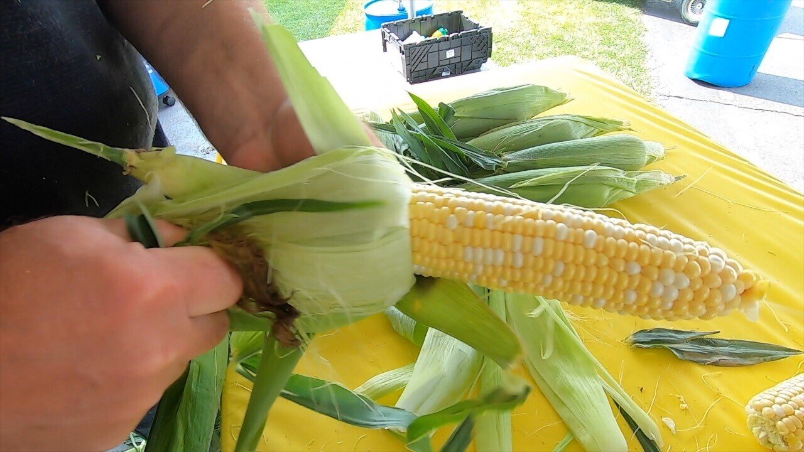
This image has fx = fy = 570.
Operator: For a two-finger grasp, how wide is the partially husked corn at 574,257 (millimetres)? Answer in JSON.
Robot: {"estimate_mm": 46}
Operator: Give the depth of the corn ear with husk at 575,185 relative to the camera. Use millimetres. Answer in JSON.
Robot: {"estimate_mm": 461}
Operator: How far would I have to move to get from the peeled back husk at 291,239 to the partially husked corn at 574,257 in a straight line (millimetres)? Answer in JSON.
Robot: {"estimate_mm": 141}
